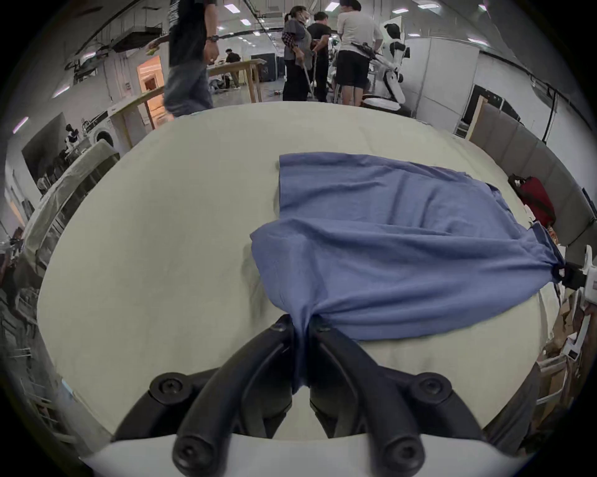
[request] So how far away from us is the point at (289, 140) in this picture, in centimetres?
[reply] 37.3 centimetres
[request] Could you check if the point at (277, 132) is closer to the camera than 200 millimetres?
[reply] no
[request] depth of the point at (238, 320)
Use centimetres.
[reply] 14.9 centimetres
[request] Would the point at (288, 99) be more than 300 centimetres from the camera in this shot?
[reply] no
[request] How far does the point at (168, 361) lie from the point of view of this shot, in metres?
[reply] 0.116 metres
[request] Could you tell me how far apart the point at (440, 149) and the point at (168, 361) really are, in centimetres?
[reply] 83.4 centimetres
